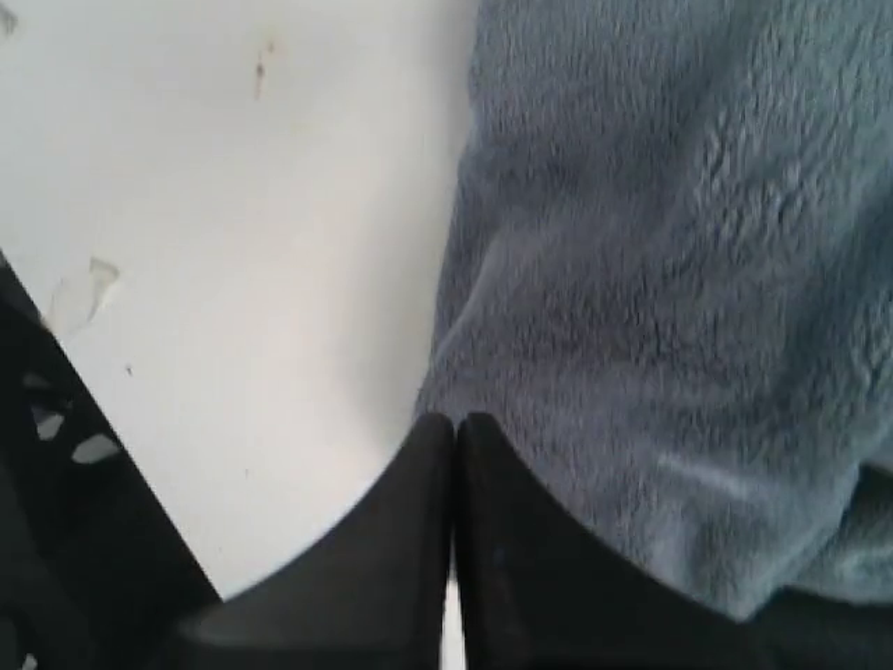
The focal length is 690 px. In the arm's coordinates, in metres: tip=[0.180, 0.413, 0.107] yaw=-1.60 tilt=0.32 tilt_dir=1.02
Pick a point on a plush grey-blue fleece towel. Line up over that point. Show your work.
Plush grey-blue fleece towel: pixel (664, 299)
Going straight down, the gripper lands at: (503, 410)
Offset right in the image ≈ 0.034 m
Offset up in the image ≈ 0.032 m
Image right, in the arm's axes = (cos(yaw), sin(yaw)) = (cos(-1.60), sin(-1.60)) = (-0.029, -1.000)
Image up, in the arm's axes = (-sin(yaw), cos(yaw)) = (1.000, -0.029)
Move = offset right × image right + offset up × image up = 0.034 × (-0.029, -1.000) + 0.032 × (1.000, -0.029) = (0.031, -0.035) m
Goal = tip + move = (0.180, 0.413) + (0.031, -0.035) = (0.211, 0.378) m
Distance to move = √(0.031² + (-0.035)²) = 0.047 m
Lined up before the move (within 0.02 m)? 0.047 ≥ 0.02, so no
